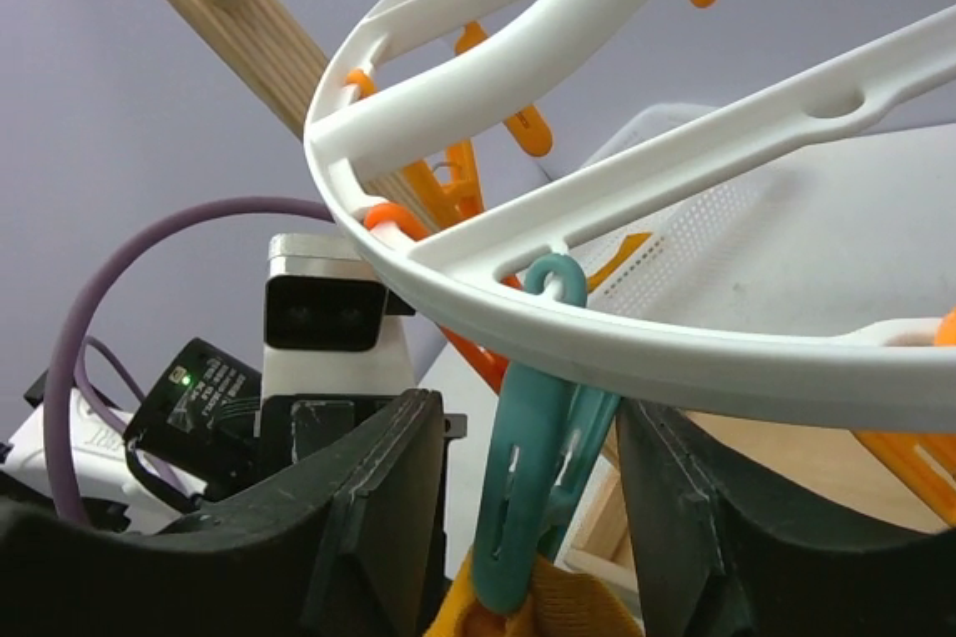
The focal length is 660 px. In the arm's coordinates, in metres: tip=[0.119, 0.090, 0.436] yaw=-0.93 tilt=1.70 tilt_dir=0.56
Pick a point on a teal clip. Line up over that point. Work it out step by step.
Teal clip: pixel (536, 431)
Spot straight below the gripper: (517, 393)
Error right in the image ≈ 0.007 m
Error up in the image ≈ -0.016 m
Image right, in the arm's axes = (cos(yaw), sin(yaw)) = (cos(-0.93), sin(-0.93)) = (0.598, -0.802)
Image up, in the arm's axes = (-sin(yaw), cos(yaw)) = (0.802, 0.598)
Move = error right * image right + error up * image up = 0.007 * (0.598, -0.802) + (-0.016) * (0.802, 0.598) = (-0.009, -0.015) m
Goal = tip + move = (0.119, 0.090) + (-0.009, -0.015) = (0.110, 0.075) m
Distance to move = sqrt((-0.009)^2 + (-0.015)^2) = 0.017 m
Already lined up (within 0.02 m)? 0.017 < 0.02, so yes
